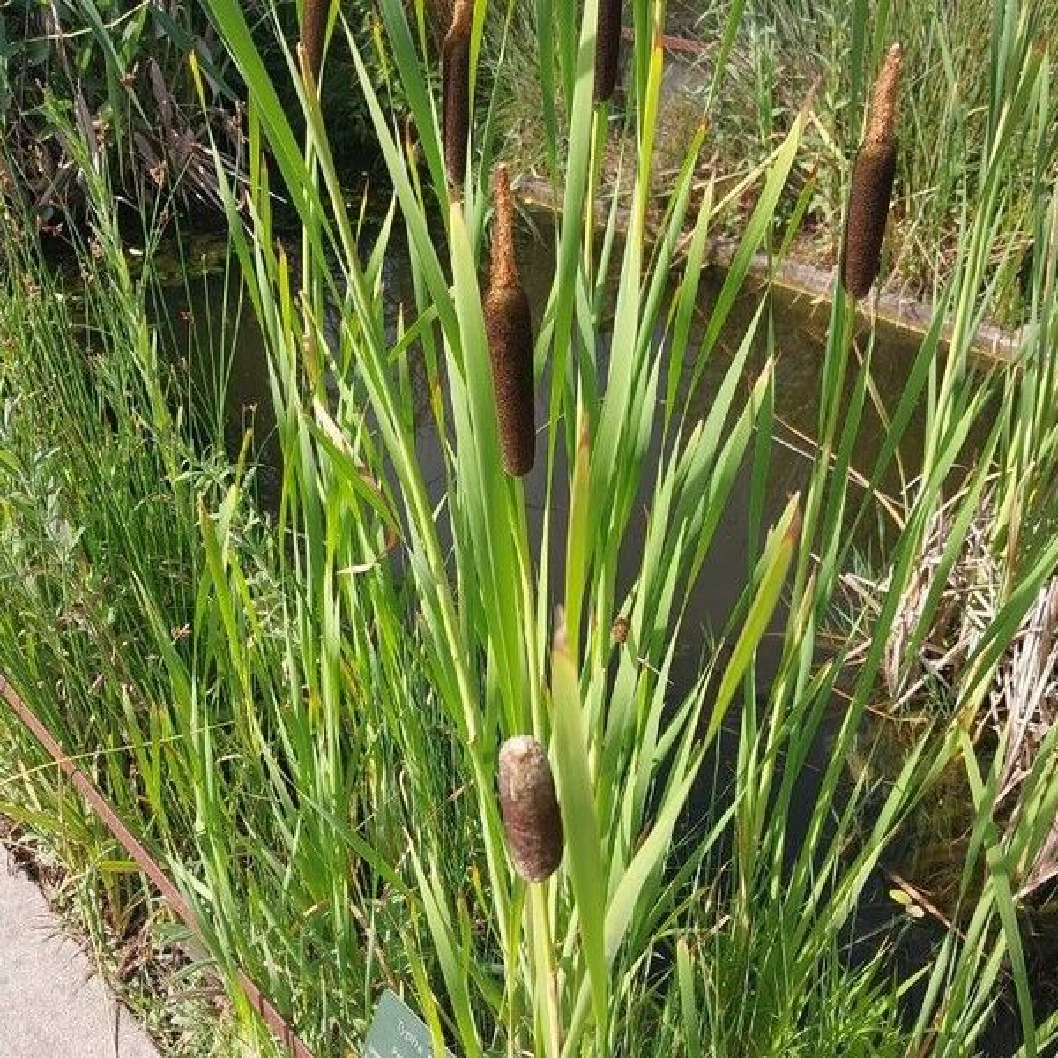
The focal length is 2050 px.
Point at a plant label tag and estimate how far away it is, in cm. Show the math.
Position in the image: (397, 1032)
Opposite edges: (376, 1014), (450, 1057)
Span in pixels = √((450 − 376)² + (1057 − 1014)²) = 86 px
True span ≈ 8.2 cm
Depth = focal length × true span / span in pixels = 2050 × 8.2 / 86 = 195.5 cm
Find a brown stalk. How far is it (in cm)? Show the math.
Position in the image: (871, 186)
Opposite edges: (854, 297), (894, 44)
Span in pixels = √((894 − 854)² + (297 − 44)²) = 256 px
True span ≈ 19.5 cm
Depth = focal length × true span / span in pixels = 2050 × 19.5 / 256 = 156.2 cm
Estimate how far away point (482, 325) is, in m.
1.36
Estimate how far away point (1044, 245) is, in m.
2.19
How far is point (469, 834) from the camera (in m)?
2.39
